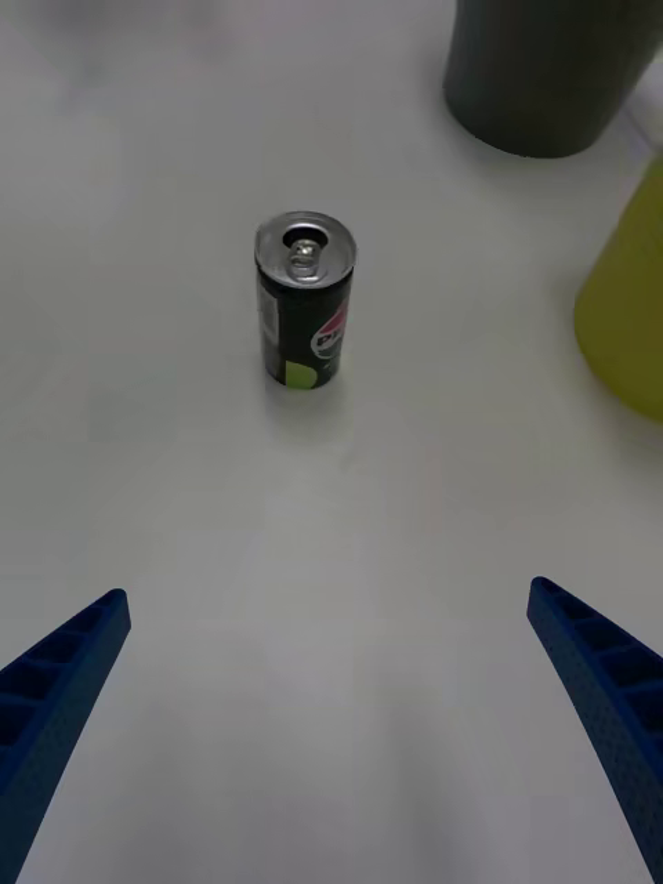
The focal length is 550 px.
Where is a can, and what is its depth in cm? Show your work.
Pixel: (304, 274)
Edge pixels: (258, 300), (348, 300)
Size in the image = 348 - 258 = 90 px
True size ≈ 4.8 cm
Depth = focal length · true size / size in the image = 550 · 4.8 / 90 = 29.3 cm
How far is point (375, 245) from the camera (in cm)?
41.6
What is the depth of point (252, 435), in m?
0.340
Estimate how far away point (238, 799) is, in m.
0.259
